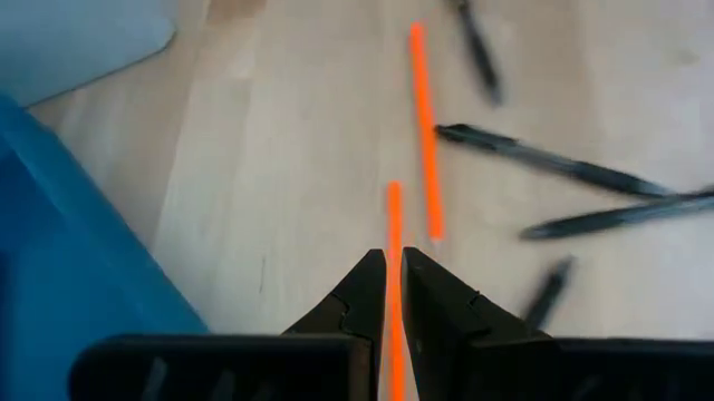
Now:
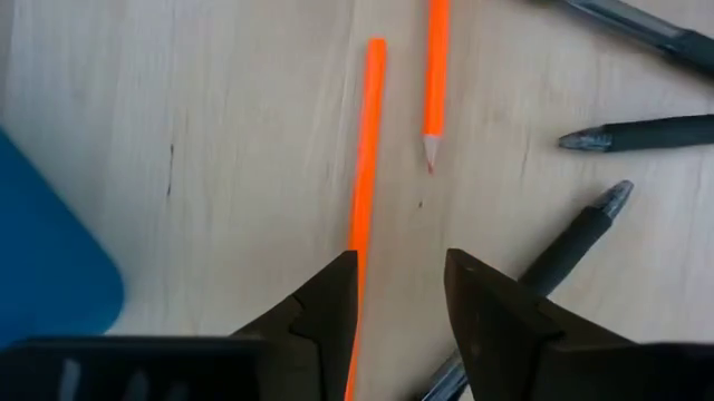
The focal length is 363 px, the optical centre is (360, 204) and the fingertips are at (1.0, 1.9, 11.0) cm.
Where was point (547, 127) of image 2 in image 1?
[510, 226]
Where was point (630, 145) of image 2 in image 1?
[567, 232]
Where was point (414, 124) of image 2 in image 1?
[423, 232]
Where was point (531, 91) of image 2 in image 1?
[496, 205]
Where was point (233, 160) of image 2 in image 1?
[304, 266]
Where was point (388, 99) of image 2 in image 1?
[405, 218]
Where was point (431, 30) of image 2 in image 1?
[426, 174]
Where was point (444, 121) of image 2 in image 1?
[443, 229]
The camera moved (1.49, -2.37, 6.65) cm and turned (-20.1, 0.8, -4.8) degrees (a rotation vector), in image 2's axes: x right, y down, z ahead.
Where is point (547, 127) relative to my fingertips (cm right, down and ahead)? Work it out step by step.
In image 1: (510, 226)
Lens distortion: small
Without the rotation = (510, 226) rotated by (20.1, -0.8, 4.8) degrees = (512, 109)
Shift in x = 512 - 547 = -35 px
Pixels from centre = 512 - 360 = 152 px
Depth = (focal length × move right - pixels from centre × move ahead) / shift = (363 × 1.49 - 152 × 6.65) / (-35) = (540.87 - 1010.8) / (-35) = -469.93 / (-35) = 13.4 cm
Right of the camera = (x - centre x) × depth / focal length = (547 - 360) × 13.4 / 363 = 6.9 cm
Down from the camera = (y - centre y) × depth / focal length = (127 - 204) × 13.4 / 363 = -2.8 cm
Offset = (right, down, depth) - fingertips = (6.9, -2.8, 13.4) - (1.0, 1.9, 11.0) = (5.9, -4.7, 2.4) cm
Between the fingers? no
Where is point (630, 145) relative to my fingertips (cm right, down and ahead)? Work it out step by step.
In image 1: (567, 232)
Lens distortion: small
Without the rotation = (567, 232) rotated by (20.1, -0.8, 4.8) degrees = (568, 120)
Shift in x = 568 - 630 = -62 px
Pixels from centre = 568 - 360 = 208 px
Depth = (focal length × move right - pixels from centre × move ahead) / shift = (363 × 1.49 - 208 × 6.65) / (-62) = (540.87 - 1383.2) / (-62) = -842.33 / (-62) = 13.6 cm
Right of the camera ≈ 10.3 cm
Down from the camera ≈ -2.2 cm
Offset = (right, down, depth) - fingertips = (10.3, -2.2, 13.6) - (1.0, 1.9, 11.0) = (9.3, -4.1, 2.6) cm
Between the fingers? no
